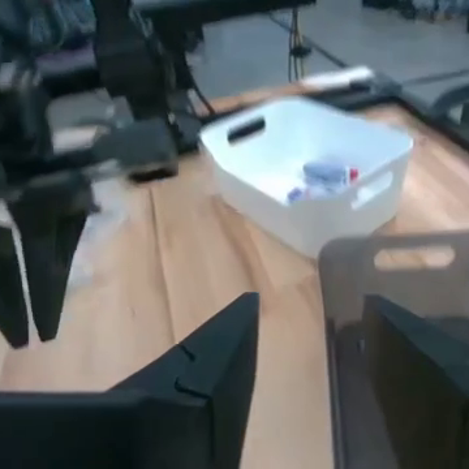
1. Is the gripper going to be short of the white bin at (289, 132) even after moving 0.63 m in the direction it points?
no
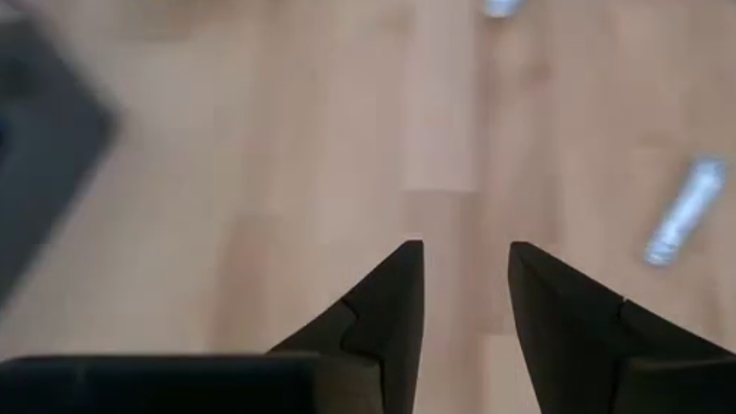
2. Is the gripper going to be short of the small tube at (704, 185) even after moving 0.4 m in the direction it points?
no
